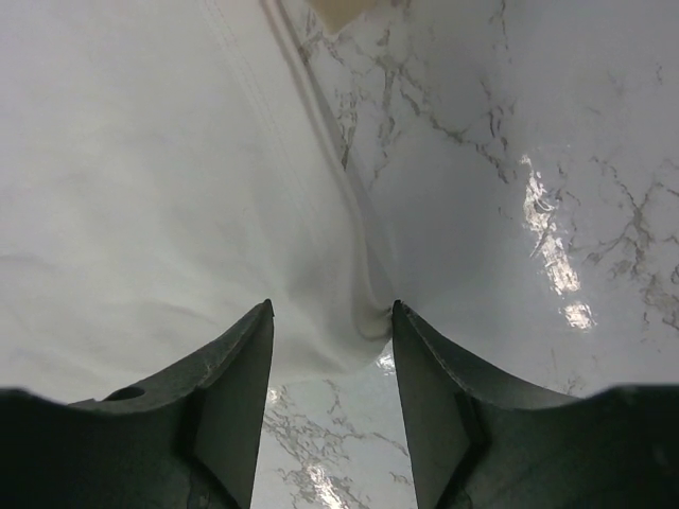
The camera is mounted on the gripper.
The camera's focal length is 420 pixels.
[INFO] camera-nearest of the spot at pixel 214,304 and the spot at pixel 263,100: the spot at pixel 263,100
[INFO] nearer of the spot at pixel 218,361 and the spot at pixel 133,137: the spot at pixel 218,361
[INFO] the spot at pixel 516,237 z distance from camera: 0.135 meters
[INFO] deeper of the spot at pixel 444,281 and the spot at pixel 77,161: the spot at pixel 77,161
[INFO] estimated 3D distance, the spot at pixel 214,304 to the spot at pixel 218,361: 0.089 meters
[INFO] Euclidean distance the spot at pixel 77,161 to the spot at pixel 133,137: 0.032 meters
